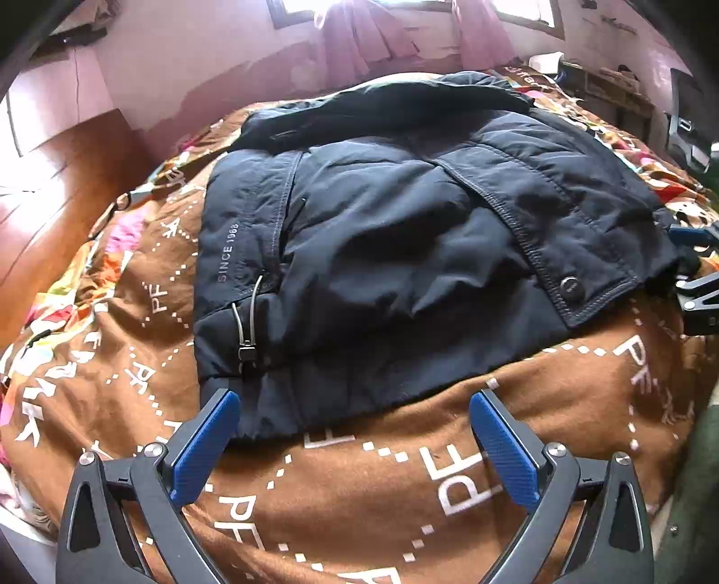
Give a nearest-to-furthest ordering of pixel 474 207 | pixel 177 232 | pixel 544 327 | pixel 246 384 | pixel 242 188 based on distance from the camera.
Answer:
1. pixel 544 327
2. pixel 246 384
3. pixel 474 207
4. pixel 242 188
5. pixel 177 232

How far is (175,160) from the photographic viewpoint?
68.7 cm

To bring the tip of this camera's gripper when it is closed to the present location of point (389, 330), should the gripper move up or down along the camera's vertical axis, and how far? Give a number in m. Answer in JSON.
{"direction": "up", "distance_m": 0.026}

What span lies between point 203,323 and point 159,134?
1.536m

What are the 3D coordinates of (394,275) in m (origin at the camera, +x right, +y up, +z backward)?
(0.021, 0.020, -0.147)

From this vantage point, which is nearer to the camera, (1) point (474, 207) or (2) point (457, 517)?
(2) point (457, 517)

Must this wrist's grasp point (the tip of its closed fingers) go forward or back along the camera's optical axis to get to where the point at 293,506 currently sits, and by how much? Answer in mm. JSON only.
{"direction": "back", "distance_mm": 29}

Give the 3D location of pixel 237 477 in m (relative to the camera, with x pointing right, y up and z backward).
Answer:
(-0.065, -0.090, -0.123)

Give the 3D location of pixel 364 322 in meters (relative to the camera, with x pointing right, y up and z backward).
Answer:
(0.005, -0.005, -0.138)

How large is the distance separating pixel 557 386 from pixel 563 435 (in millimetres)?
22

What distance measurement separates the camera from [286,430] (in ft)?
0.423

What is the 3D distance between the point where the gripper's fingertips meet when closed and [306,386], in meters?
0.026

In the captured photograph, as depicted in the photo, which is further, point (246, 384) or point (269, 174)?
point (269, 174)

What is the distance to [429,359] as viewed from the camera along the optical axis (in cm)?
13.3

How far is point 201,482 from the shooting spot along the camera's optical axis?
0.070 metres

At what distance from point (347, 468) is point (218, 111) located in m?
1.532

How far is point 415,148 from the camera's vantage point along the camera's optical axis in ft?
0.814

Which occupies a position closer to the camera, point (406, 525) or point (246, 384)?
point (406, 525)

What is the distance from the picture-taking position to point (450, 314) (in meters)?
0.138

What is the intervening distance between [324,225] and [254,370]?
0.098 metres

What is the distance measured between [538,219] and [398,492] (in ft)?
0.548

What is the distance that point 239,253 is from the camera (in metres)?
0.182

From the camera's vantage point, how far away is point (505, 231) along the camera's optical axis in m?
0.145

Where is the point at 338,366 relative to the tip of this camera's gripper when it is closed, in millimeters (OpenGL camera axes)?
(-8, 8, -7)

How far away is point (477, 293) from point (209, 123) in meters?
1.512

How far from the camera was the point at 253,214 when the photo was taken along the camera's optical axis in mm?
200

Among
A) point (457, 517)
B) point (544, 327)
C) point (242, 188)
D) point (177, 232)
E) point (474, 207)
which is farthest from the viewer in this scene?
point (177, 232)
